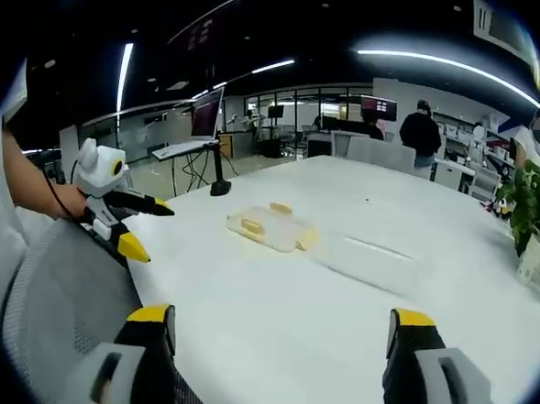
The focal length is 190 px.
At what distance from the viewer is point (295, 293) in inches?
9.55

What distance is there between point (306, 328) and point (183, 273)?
0.21 m

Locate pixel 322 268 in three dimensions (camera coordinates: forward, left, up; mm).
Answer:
(285, -82, -106)

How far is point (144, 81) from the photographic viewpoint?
3470 millimetres

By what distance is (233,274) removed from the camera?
282 millimetres

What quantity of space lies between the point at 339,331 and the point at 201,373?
0.543 feet

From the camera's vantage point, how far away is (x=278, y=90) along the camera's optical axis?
513.7cm

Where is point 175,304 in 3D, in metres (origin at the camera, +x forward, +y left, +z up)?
(0.220, 0.135, -0.141)

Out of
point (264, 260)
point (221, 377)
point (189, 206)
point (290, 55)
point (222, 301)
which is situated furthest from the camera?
point (290, 55)

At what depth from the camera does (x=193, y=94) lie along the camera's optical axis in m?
5.24

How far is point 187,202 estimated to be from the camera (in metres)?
0.56

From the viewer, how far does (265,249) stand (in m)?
0.34

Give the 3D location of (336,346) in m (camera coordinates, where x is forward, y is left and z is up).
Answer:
(0.160, -0.073, -0.159)

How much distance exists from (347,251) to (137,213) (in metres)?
0.39

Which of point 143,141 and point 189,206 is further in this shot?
point 143,141

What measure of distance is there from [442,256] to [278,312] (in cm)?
34.6

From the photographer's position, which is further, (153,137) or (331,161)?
(153,137)

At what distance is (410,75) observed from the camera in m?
2.88

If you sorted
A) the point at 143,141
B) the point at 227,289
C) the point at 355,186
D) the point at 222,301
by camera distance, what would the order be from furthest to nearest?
the point at 143,141
the point at 355,186
the point at 227,289
the point at 222,301

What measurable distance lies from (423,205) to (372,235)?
1.042 feet

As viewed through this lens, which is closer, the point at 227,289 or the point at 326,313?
the point at 326,313

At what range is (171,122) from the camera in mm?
5065

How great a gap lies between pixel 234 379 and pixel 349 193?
567 millimetres
